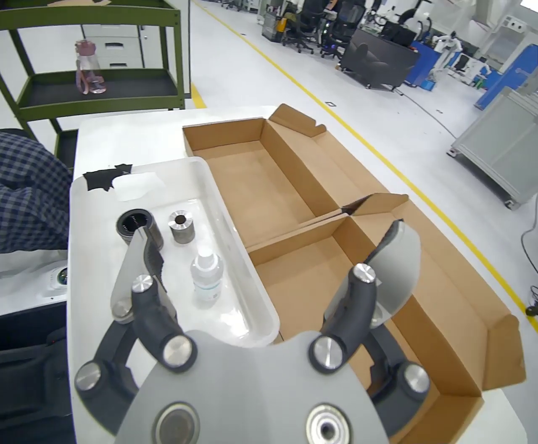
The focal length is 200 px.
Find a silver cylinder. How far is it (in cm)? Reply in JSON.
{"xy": [180, 221], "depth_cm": 33.8}
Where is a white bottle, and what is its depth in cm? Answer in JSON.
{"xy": [206, 267], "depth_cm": 22.6}
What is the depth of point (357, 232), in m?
0.36
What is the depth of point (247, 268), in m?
0.26
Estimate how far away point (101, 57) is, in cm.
134.0
